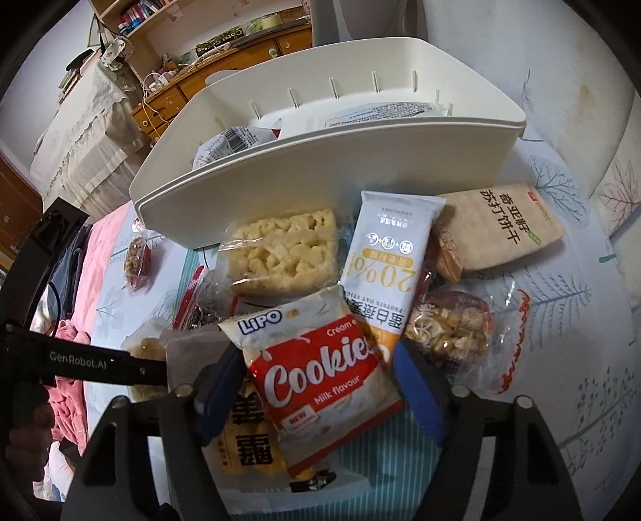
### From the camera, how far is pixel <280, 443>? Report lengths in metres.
It's about 0.091 metres away.

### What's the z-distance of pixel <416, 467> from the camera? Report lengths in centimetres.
11.0 centimetres, roughly.

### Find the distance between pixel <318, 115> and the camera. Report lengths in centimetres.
Somewhere near 27.6 centimetres.

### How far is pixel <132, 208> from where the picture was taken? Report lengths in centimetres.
It's roughly 32.9 centimetres from the lens.

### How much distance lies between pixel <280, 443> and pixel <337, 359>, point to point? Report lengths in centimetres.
It's about 4.9 centimetres.

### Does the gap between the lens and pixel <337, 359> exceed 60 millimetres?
Yes

